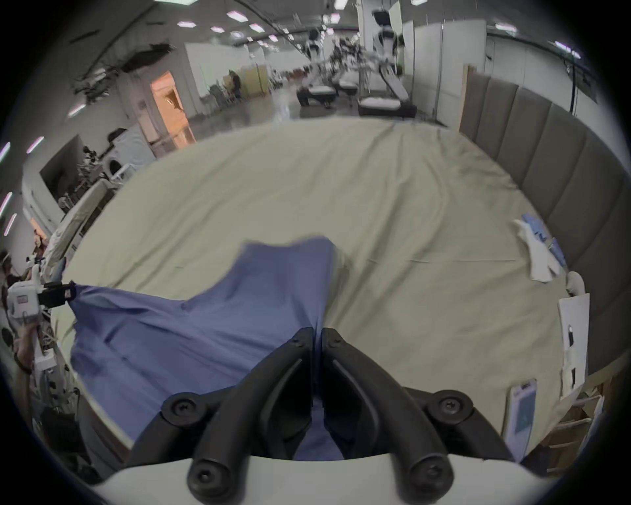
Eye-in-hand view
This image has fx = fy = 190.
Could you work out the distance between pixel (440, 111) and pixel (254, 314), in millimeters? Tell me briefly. Just about 3453 mm.
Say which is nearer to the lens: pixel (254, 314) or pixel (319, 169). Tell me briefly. The closer one is pixel (254, 314).
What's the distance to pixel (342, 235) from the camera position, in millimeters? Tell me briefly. Roughly 278 mm.
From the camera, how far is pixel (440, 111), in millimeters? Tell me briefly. 1905 mm, roughly.
